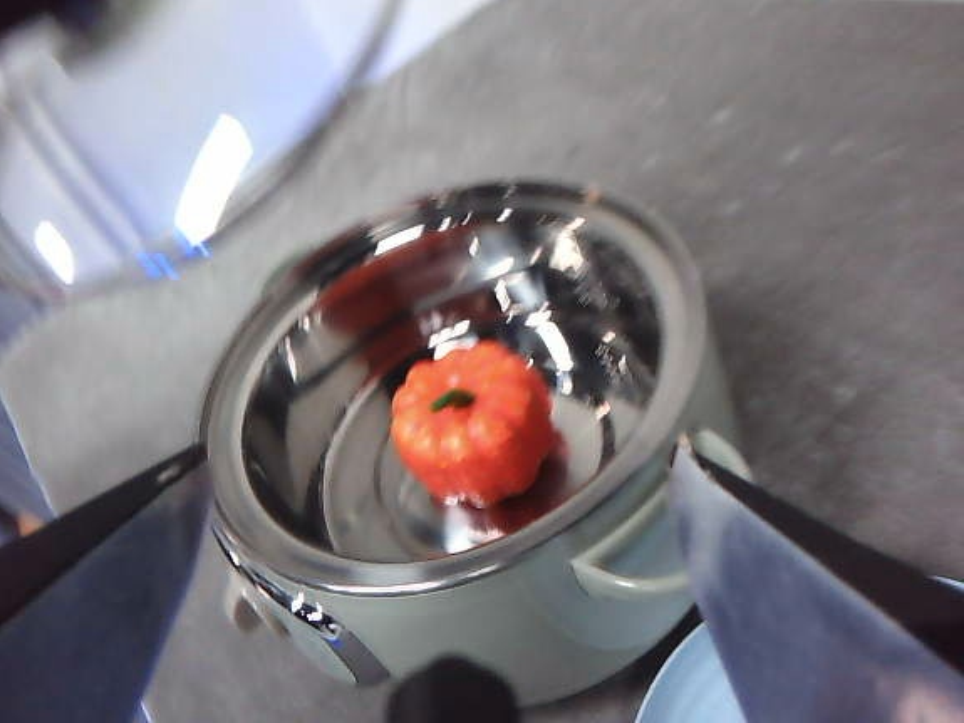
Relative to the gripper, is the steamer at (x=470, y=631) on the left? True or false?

false

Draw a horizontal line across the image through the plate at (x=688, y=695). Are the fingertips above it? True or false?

true

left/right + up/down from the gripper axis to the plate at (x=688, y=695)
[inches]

right: 4.2 in, down: 7.6 in

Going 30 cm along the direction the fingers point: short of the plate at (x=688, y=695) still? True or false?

false

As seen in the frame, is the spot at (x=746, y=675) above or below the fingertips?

below

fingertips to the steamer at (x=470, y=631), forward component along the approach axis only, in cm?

10.1 cm

